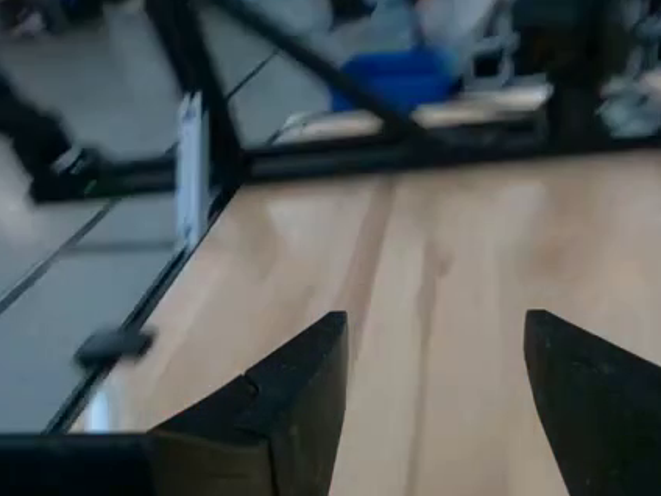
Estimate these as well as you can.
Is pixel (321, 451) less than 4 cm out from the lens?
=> nope
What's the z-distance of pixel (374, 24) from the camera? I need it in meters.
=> roughly 2.51 m
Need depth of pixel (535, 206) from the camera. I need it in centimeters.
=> roughly 41 cm
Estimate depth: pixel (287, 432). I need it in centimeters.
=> roughly 6 cm
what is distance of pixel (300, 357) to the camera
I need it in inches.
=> roughly 3 in
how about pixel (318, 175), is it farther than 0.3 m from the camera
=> yep
